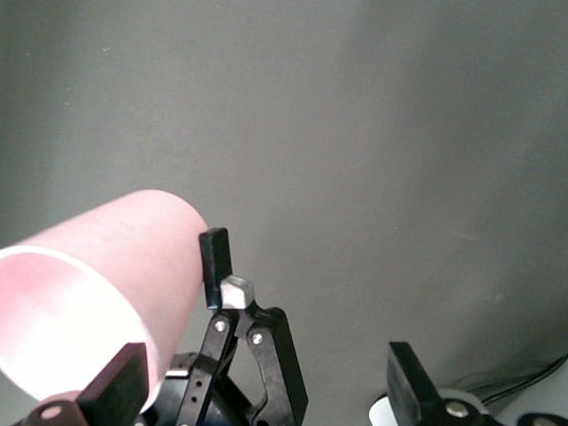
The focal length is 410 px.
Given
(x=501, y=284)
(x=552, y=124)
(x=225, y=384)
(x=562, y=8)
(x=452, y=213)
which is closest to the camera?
(x=225, y=384)

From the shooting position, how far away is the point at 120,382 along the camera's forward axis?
12.9 cm

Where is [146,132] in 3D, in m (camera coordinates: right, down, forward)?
(-0.194, -0.113, 0.577)

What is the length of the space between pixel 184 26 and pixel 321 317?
506 millimetres

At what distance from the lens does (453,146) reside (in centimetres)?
57.0

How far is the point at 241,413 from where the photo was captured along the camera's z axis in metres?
0.189

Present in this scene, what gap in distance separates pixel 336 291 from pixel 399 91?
1.107ft

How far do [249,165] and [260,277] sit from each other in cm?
20.1

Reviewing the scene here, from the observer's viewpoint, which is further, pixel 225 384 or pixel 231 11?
pixel 231 11

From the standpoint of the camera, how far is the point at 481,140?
563 mm

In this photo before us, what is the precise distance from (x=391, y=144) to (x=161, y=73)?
0.326 metres

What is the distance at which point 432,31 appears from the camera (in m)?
0.502

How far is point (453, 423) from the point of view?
0.099m

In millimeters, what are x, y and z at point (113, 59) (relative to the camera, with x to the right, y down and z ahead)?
(-222, -200, 531)

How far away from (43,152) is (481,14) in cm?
62.1

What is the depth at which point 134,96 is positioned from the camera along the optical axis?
1.812ft

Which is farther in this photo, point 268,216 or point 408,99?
point 268,216

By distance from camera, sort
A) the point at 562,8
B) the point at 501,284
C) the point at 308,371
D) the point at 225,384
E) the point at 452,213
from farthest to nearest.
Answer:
the point at 308,371
the point at 501,284
the point at 452,213
the point at 562,8
the point at 225,384

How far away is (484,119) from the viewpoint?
0.550 meters

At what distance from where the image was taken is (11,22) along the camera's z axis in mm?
515

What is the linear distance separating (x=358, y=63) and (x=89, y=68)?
35.2 cm

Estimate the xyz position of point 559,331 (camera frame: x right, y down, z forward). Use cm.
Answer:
(48.7, 21.0, 71.4)

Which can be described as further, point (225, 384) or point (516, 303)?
point (516, 303)
